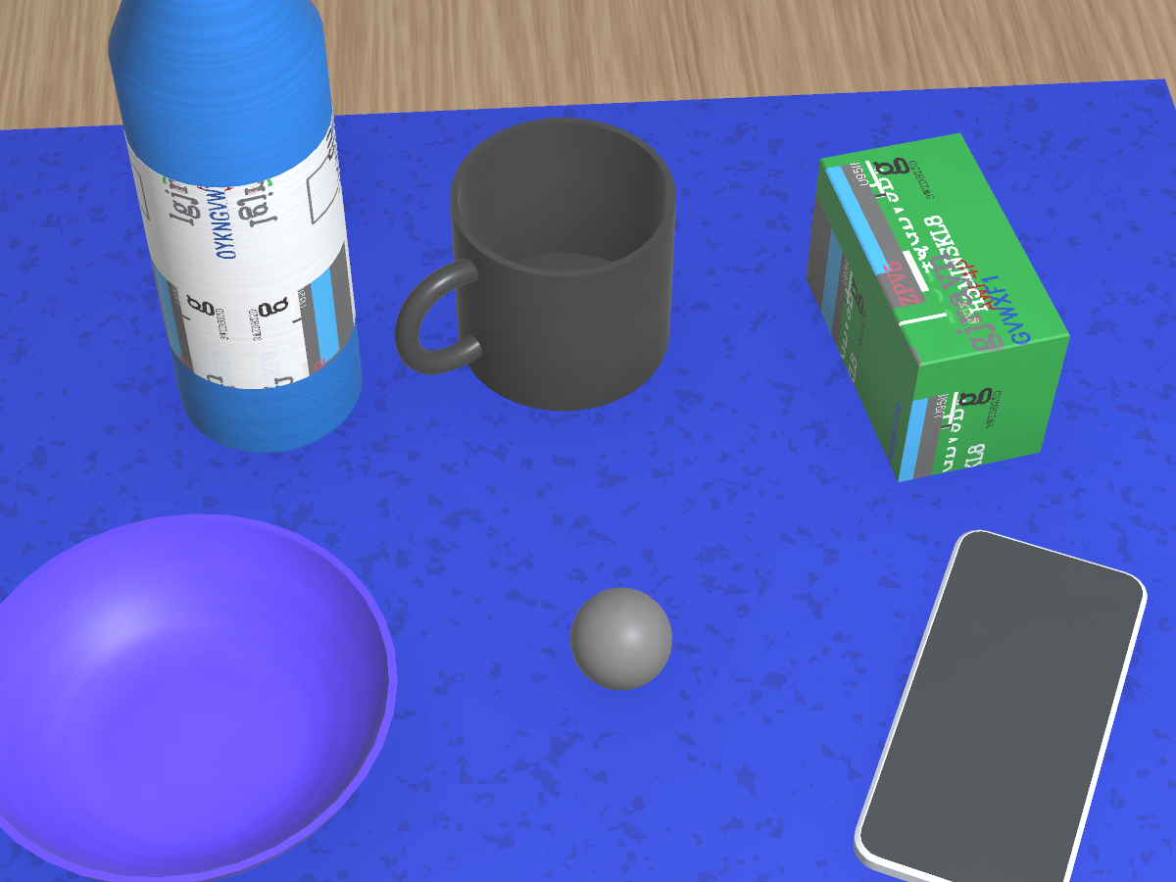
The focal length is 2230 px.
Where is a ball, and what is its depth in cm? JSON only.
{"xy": [620, 639], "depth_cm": 80.9}
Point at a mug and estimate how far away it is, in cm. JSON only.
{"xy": [557, 224], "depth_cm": 96.1}
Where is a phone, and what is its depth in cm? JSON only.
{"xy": [1003, 717], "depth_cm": 81.9}
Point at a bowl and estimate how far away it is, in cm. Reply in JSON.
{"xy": [187, 699], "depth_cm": 82.8}
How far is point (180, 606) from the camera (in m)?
0.844
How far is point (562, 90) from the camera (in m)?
2.008
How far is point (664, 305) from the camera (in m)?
0.914
